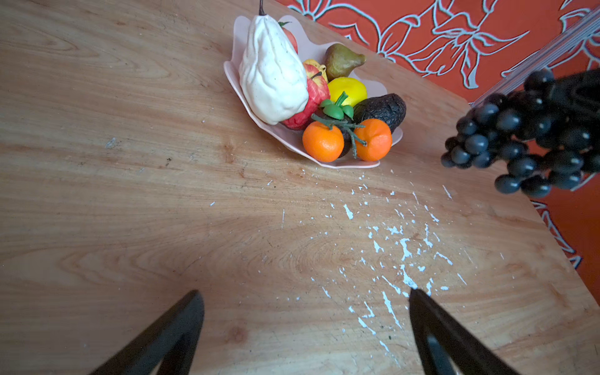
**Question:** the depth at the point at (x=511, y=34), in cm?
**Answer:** About 59.8 cm.

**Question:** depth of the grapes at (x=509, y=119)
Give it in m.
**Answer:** About 0.206 m.

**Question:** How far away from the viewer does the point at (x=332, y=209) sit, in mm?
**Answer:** About 267 mm.

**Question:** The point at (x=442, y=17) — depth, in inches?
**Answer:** About 21.6 in.

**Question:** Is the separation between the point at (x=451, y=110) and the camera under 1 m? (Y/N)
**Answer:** Y.

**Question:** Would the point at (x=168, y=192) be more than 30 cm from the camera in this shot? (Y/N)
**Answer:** N.

